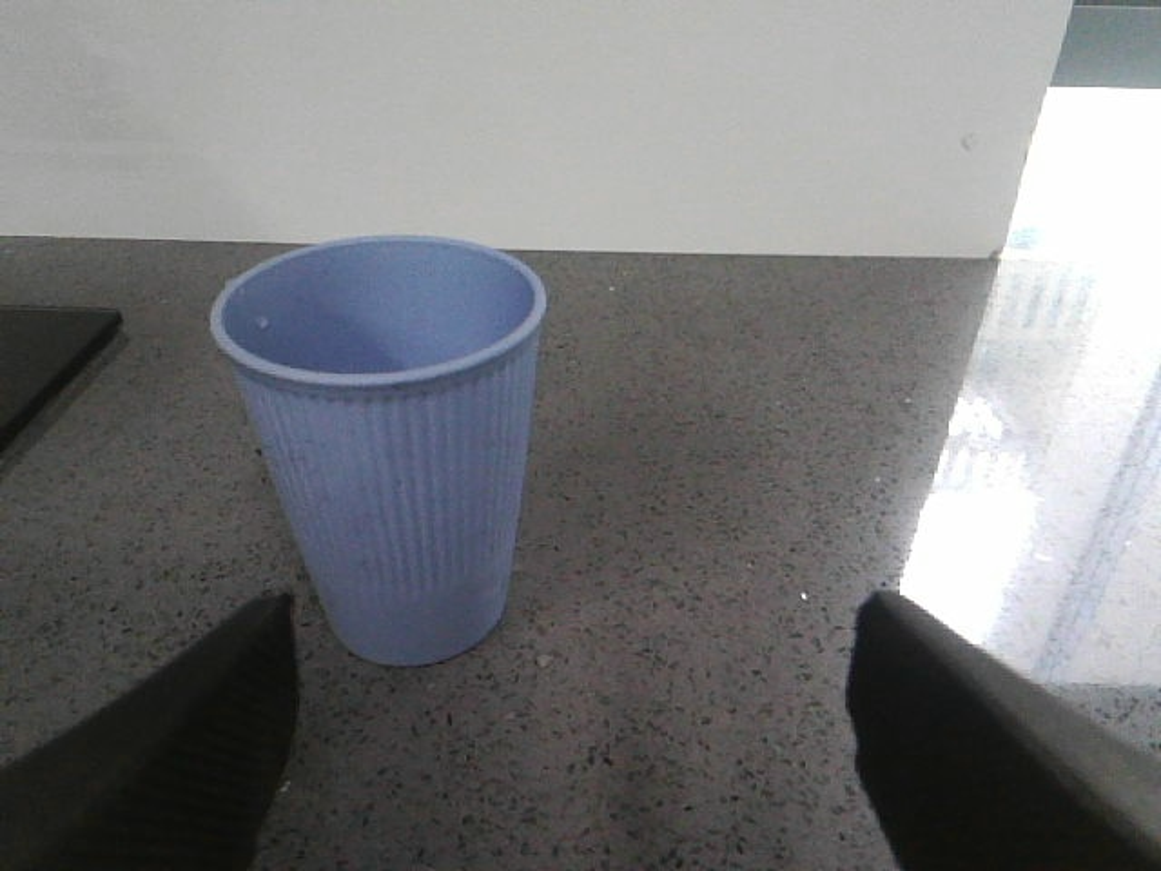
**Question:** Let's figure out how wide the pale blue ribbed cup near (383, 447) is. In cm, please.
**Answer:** 7.2 cm

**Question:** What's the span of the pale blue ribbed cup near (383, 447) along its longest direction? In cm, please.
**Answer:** 12.1 cm

